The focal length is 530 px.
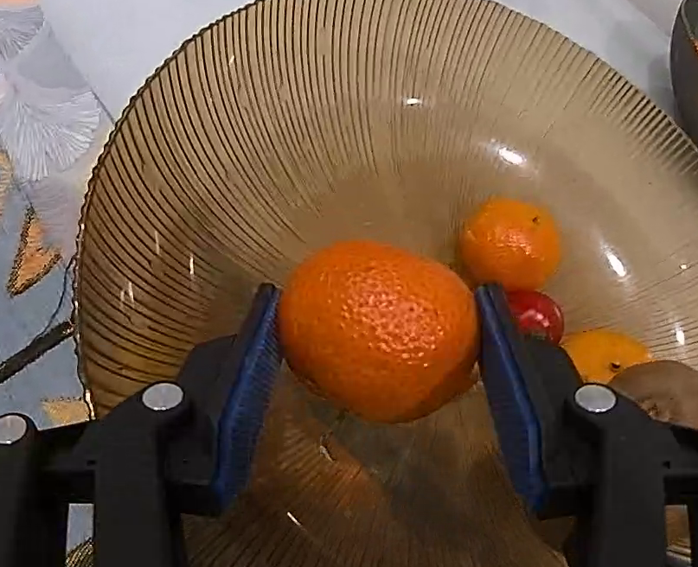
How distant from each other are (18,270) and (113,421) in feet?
0.365

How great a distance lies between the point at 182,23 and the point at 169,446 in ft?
0.765

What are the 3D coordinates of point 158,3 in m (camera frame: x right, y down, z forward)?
(-0.104, -0.142, 0.241)

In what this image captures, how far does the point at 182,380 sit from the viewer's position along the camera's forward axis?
91mm

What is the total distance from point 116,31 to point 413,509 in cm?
24.7

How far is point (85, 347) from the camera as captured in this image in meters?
0.105

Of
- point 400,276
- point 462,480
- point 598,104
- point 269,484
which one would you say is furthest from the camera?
point 598,104

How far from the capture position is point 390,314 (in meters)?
0.100

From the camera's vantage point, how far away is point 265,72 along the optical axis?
175 millimetres

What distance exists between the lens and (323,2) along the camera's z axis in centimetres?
18.0

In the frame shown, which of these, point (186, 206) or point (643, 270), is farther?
point (643, 270)

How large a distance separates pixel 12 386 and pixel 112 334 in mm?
60

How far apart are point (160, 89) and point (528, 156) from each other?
0.576ft

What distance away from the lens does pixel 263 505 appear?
0.152 m

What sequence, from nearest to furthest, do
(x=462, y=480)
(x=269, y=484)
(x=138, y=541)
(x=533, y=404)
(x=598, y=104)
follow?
(x=138, y=541)
(x=533, y=404)
(x=269, y=484)
(x=462, y=480)
(x=598, y=104)

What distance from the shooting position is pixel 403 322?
0.329 feet

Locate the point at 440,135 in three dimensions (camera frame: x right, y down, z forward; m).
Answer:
(0.042, -0.067, 0.233)

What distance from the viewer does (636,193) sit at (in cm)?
23.6

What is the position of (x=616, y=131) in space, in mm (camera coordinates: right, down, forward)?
(132, -70, 233)

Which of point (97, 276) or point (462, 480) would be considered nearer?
point (97, 276)

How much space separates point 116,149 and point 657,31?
0.542 metres

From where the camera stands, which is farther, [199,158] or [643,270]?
[643,270]

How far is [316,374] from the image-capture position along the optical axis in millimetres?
107
